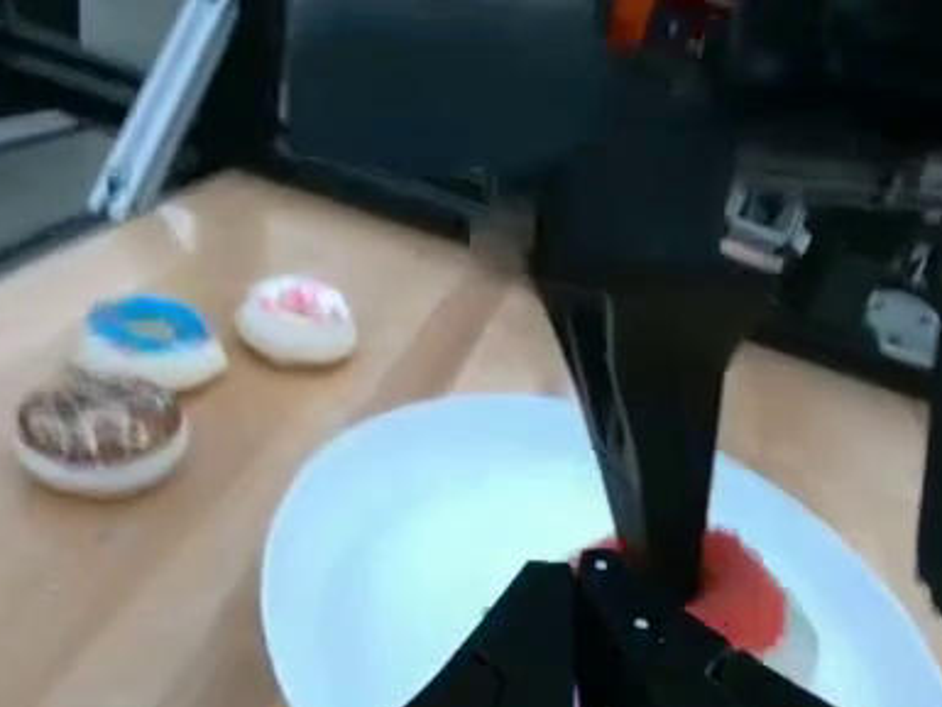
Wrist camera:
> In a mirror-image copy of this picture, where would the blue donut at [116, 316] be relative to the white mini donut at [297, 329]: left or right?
right
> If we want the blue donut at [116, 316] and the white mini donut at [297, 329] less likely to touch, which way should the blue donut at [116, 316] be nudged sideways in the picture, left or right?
left
